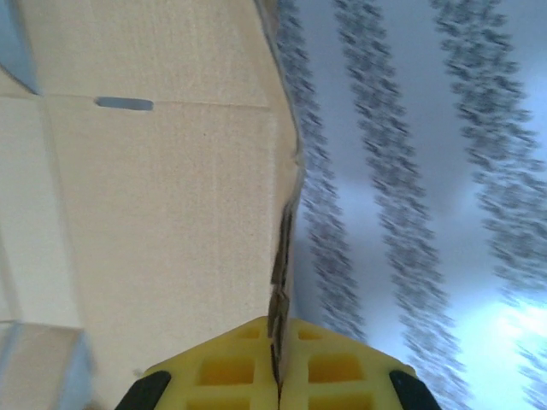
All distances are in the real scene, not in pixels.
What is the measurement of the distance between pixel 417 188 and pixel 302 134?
21.5 cm

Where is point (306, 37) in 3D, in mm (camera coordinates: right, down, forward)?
(55, -291, 566)

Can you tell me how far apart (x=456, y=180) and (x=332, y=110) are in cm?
21.7

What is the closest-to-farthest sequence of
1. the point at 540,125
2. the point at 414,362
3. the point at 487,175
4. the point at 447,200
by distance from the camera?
the point at 540,125 → the point at 487,175 → the point at 447,200 → the point at 414,362

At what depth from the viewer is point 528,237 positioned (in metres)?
0.388

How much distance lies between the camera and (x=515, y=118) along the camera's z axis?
0.389 meters

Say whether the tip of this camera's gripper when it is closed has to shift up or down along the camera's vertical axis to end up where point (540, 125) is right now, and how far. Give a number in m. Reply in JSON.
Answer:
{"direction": "up", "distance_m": 0.129}

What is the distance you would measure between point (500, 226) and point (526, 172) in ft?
0.229

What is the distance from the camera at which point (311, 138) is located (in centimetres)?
57.2

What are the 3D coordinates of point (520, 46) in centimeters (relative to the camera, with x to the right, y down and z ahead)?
(28.3, -18.6, 38.2)

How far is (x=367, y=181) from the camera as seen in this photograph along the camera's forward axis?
51.3cm

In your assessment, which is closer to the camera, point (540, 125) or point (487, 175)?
point (540, 125)

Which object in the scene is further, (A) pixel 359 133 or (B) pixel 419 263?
(A) pixel 359 133

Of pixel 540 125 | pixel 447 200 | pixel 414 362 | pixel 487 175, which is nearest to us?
pixel 540 125

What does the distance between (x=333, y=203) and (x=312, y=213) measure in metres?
0.045

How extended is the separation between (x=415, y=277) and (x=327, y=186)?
0.634ft

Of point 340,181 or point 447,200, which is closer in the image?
point 447,200

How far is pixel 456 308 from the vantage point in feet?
1.452

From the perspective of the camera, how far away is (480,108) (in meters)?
0.411

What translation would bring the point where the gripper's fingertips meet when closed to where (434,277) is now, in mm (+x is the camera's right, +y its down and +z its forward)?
(220, 59, 366)

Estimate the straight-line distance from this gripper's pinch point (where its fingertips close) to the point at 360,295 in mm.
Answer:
471

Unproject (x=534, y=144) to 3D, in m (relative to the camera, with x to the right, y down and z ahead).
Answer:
(0.298, -0.073, 0.380)

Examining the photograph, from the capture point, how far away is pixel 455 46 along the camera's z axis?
1.394 ft

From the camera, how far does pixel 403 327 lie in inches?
19.29

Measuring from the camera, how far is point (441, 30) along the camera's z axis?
1.423 feet

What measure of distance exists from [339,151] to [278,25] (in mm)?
263
